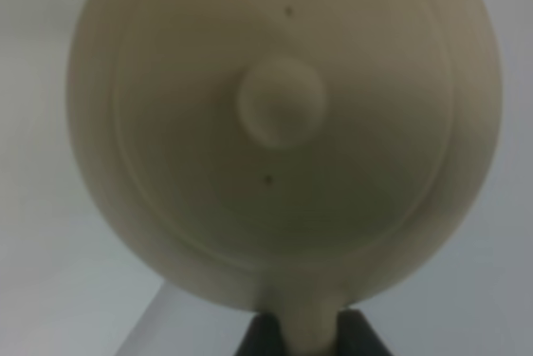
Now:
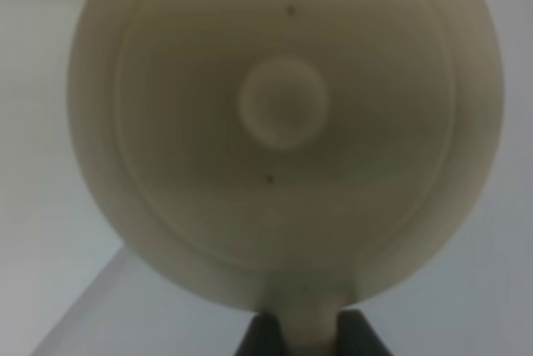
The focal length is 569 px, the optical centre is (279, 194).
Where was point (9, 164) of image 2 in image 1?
[49, 208]
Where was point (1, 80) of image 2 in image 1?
[35, 129]
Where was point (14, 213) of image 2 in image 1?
[58, 254]
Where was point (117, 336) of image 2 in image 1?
out of view
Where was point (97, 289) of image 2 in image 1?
[143, 325]
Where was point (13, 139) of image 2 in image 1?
[51, 183]
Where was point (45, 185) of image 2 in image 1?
[84, 225]
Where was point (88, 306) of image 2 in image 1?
[137, 342]
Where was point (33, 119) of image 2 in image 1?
[67, 163]
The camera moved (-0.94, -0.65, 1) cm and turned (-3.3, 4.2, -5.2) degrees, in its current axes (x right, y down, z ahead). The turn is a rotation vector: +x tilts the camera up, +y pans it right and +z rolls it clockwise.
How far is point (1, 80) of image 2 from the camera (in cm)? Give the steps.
Same point in image 1: (35, 129)
Lens distortion: small
With the camera's turn undone = (35, 129) rotated by (3.3, -4.2, 5.2) degrees = (-10, 68)
Disparity in y = 68 - 80 = -12 px
Pixels from centre = 68 - 194 = -126 px
Depth = (focal length * move down - pixels from centre * move ahead) / disparity = (569 * (-0.65) - (-126) * 1) / (-12) = (-369.85 - (-126)) / (-12) = -243.85 / (-12) = 20.3 cm
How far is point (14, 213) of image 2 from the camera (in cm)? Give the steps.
Same point in image 1: (58, 254)
Lens distortion: small
With the camera's turn undone = (58, 254) rotated by (3.3, -4.2, 5.2) degrees = (6, 200)
Disparity in y = 200 - 213 = -13 px
Pixels from centre = 200 - 194 = 6 px
Depth = (focal length * move down - pixels from centre * move ahead) / disparity = (569 * (-0.65) - 6 * 1) / (-13) = (-369.85 - 6) / (-13) = -375.85 / (-13) = 28.9 cm
